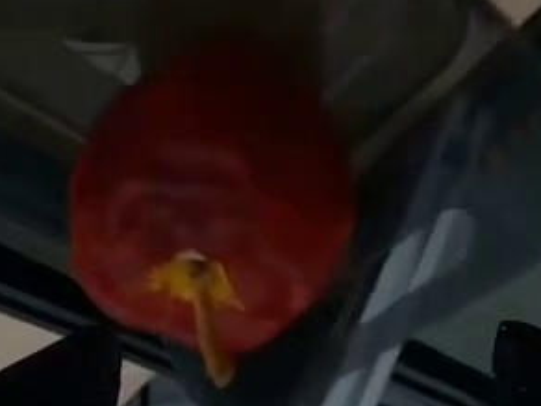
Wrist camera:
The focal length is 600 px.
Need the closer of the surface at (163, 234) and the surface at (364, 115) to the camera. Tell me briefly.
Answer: The surface at (163, 234) is the nearer one.
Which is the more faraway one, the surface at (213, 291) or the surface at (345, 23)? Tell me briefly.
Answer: Probably the surface at (345, 23).
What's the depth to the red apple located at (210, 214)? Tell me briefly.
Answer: The depth is 15.1 cm.
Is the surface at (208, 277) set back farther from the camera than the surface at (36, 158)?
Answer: no
